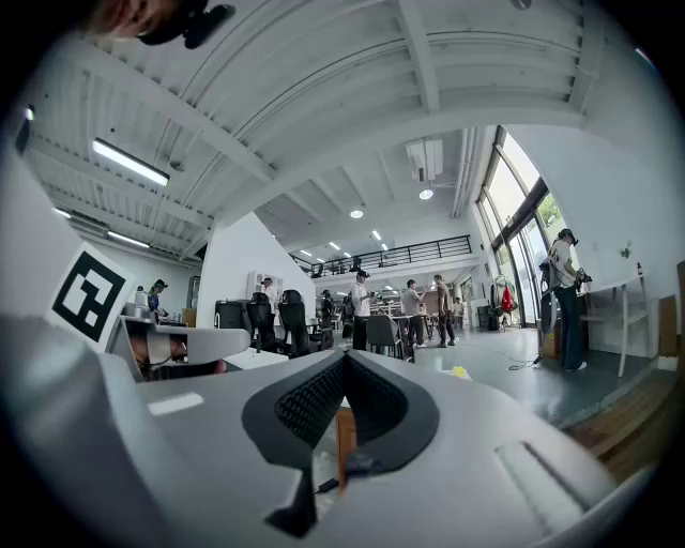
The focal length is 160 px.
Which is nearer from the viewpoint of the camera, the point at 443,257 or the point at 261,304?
the point at 261,304

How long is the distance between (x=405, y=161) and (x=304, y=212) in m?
4.995

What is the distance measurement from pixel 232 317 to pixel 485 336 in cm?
522.0

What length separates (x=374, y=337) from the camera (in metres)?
2.060

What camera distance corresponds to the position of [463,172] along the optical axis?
367.4 cm

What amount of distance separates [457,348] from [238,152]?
455.6 cm

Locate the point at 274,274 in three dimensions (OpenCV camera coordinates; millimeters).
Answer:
(-2002, 71, 4305)

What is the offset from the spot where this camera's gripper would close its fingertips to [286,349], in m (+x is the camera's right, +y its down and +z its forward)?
(-0.718, 0.890, 1.681)

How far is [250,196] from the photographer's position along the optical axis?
72.41 inches

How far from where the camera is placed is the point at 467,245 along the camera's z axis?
5400 millimetres

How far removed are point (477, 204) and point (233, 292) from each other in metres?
7.612

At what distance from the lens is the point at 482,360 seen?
177.1 centimetres

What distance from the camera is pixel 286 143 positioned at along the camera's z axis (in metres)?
1.411

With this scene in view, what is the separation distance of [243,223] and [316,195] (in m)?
4.130

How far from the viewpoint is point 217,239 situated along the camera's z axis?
234.5 cm

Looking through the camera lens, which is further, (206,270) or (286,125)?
(206,270)

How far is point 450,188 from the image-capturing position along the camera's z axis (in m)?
5.187

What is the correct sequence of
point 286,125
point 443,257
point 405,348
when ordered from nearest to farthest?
1. point 286,125
2. point 405,348
3. point 443,257

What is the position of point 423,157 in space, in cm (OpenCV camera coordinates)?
(223.0, -329.7, 382.3)

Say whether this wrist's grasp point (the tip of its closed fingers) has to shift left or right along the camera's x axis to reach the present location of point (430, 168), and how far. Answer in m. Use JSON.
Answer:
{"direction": "right", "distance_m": 2.615}

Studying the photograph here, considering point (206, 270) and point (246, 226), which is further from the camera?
point (246, 226)

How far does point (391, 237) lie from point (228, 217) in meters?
6.649

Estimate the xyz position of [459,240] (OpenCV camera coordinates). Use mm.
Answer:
(4481, -1253, 5539)

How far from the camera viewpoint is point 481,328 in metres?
4.176

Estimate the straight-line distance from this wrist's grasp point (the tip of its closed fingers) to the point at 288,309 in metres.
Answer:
1.904

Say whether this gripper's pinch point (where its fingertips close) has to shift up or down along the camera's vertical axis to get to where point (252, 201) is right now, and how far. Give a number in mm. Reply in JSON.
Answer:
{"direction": "up", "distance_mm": 1005}

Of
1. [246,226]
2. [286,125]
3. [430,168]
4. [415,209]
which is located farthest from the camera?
[415,209]
